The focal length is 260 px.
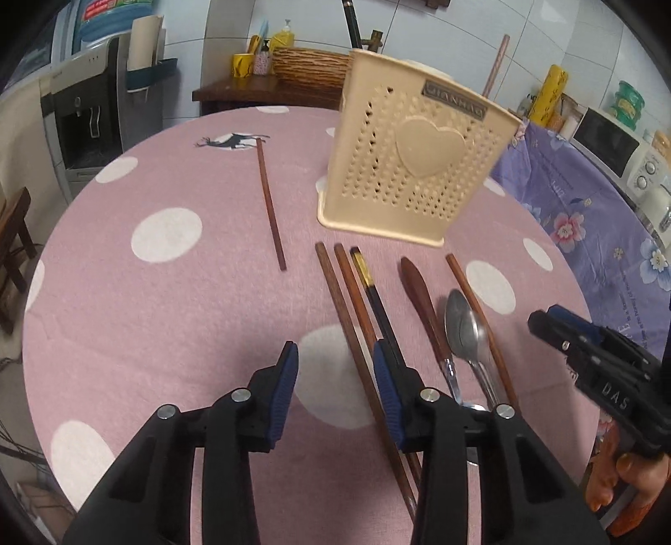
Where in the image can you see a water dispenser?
(84,122)

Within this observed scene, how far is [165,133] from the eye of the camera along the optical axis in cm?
30.7

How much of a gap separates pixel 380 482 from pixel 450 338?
0.113m

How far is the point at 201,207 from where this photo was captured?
0.214 metres

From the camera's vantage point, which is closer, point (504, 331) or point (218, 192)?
point (504, 331)

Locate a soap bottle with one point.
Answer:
(283, 37)

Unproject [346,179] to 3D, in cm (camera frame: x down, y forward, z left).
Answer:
(-8.1, 19.3, -0.8)

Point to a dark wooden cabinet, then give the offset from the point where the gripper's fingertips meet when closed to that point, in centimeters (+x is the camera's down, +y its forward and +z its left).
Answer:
[238,90], offset (-59.5, 42.9, 28.6)

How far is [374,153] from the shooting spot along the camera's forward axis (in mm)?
172

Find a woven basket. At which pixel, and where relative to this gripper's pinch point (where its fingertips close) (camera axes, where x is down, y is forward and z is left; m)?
(310, 65), offset (-0.652, 0.407, 0.074)

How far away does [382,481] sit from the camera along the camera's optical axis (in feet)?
0.368

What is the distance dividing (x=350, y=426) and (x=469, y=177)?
206 mm

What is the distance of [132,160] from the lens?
24.8 centimetres

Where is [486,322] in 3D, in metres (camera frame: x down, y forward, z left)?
(0.037, 0.201, -0.135)

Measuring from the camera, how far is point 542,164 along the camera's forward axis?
69.9cm

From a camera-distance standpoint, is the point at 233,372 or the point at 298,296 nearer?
the point at 233,372

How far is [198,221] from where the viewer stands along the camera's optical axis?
20.2 centimetres

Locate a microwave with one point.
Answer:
(617, 146)

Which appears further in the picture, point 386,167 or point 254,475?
point 386,167

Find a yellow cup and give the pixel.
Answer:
(242, 65)

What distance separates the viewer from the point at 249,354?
14.5 centimetres

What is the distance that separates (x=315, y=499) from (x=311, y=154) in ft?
1.206

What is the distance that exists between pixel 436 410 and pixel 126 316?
0.190 metres
